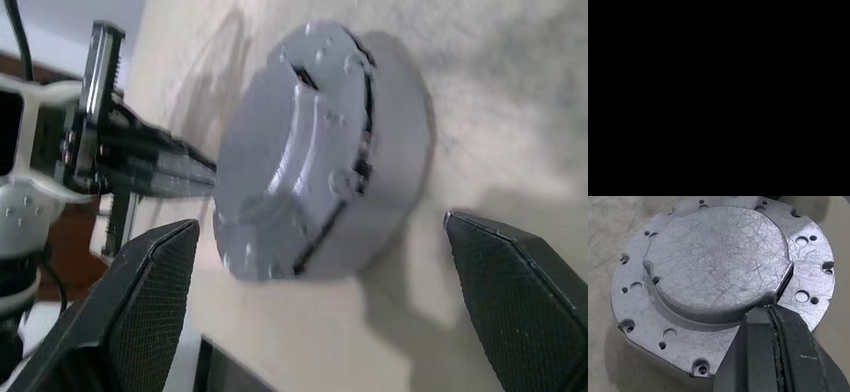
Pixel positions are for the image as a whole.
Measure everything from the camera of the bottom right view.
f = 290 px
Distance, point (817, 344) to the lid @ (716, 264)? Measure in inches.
2.1
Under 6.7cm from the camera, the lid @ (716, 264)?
no
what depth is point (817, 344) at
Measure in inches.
2.8
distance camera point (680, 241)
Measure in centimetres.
12.0
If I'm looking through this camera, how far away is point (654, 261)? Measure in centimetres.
11.6
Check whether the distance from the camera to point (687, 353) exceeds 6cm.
yes
